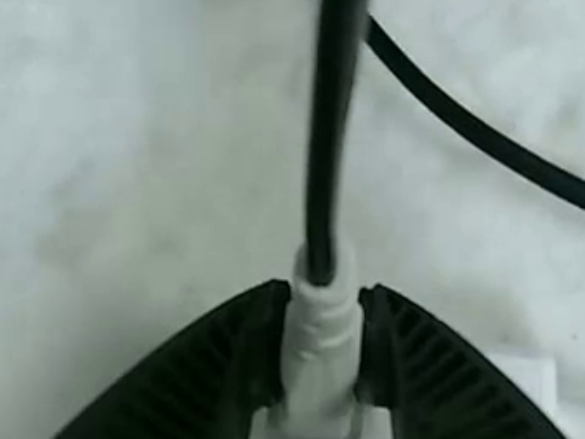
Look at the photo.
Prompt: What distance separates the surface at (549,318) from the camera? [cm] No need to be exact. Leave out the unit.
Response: 15

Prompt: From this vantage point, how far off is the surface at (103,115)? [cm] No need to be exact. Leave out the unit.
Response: 17

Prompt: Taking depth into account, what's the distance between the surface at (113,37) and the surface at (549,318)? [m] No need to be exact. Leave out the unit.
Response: 0.11

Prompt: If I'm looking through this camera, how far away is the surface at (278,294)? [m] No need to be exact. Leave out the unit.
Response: 0.13

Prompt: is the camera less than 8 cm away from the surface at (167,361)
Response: No.

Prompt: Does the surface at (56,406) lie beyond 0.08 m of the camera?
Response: Yes.

